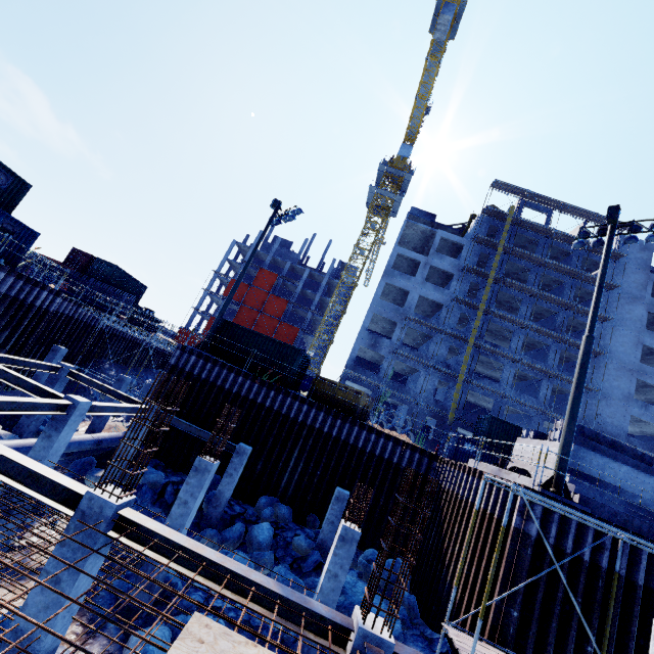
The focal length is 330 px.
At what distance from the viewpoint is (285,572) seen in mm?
11664

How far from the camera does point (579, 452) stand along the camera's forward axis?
13.1m

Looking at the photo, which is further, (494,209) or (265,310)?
(265,310)

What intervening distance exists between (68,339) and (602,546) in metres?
33.8

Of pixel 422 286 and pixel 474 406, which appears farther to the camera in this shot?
pixel 474 406

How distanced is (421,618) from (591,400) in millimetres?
31714

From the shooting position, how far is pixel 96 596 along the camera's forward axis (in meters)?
9.54

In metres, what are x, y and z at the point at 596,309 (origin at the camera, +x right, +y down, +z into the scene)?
(9.87, -0.66, 11.98)

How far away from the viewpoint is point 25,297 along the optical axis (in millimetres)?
17781

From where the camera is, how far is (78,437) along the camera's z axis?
1478cm

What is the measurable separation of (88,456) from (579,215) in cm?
5177

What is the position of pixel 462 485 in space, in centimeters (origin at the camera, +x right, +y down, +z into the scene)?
(568, 667, 1373)

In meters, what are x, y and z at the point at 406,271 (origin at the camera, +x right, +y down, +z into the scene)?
(10.24, -7.20, 42.28)

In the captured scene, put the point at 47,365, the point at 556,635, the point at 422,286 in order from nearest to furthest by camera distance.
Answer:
the point at 556,635
the point at 47,365
the point at 422,286

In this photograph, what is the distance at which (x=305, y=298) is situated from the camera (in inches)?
2613

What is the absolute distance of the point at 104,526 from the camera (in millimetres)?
5461

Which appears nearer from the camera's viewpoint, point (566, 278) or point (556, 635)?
point (556, 635)

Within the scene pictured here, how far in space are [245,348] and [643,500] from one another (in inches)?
777

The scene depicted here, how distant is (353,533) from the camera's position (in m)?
9.86

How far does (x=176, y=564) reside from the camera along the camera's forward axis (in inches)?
218

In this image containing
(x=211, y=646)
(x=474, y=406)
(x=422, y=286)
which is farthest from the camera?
(x=474, y=406)

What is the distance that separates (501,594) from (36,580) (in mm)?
10919

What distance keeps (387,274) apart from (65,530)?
3512 cm
